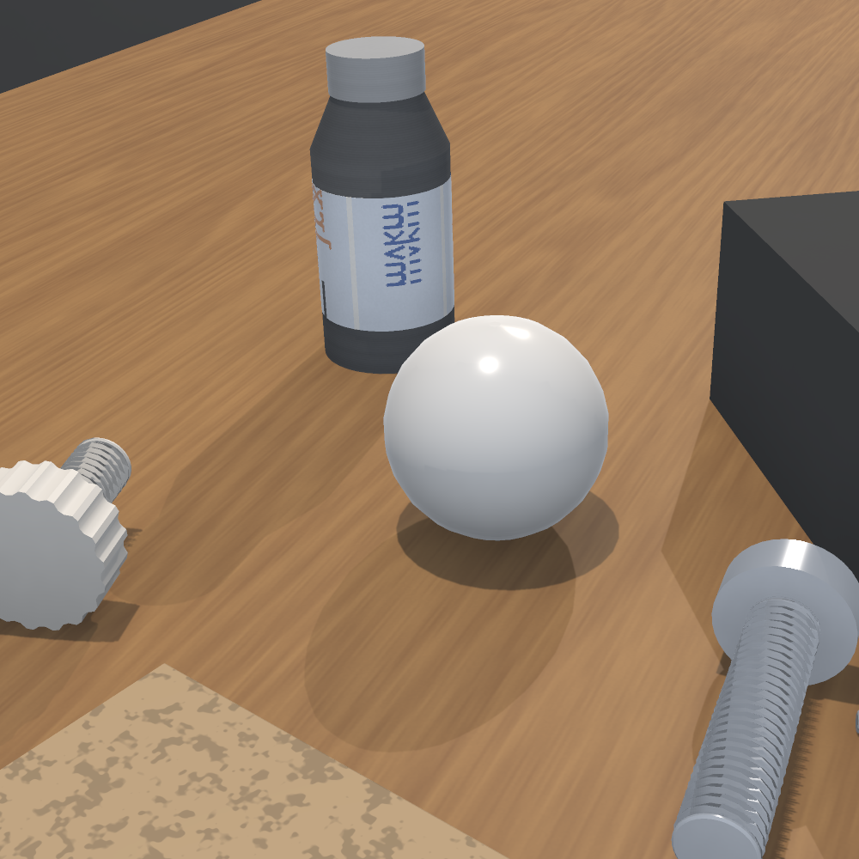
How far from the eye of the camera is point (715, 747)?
250 mm

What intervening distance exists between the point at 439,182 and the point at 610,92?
0.353 metres

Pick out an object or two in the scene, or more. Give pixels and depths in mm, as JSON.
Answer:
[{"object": "bottle", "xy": [381, 206], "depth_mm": 414}, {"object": "bolt", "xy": [764, 689], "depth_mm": 262}]

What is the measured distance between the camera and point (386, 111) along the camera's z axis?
407mm

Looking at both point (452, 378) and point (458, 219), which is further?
point (458, 219)

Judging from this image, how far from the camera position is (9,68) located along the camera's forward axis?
2.742 meters

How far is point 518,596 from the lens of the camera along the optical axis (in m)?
0.329

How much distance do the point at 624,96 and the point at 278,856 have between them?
580mm

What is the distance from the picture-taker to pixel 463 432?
1.043 ft

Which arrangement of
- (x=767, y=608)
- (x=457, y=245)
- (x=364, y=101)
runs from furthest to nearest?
1. (x=457, y=245)
2. (x=364, y=101)
3. (x=767, y=608)

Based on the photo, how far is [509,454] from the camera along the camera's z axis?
31.7cm

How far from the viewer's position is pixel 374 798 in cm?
24.0

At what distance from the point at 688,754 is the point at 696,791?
3.9cm

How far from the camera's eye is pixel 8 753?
0.935 feet

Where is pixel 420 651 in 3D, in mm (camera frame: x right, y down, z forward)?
(-2, 51, 311)

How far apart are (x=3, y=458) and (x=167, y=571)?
0.085 m

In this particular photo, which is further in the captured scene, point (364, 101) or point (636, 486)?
point (364, 101)

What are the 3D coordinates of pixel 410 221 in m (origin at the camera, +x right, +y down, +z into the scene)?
(-0.006, -0.064, 0.418)
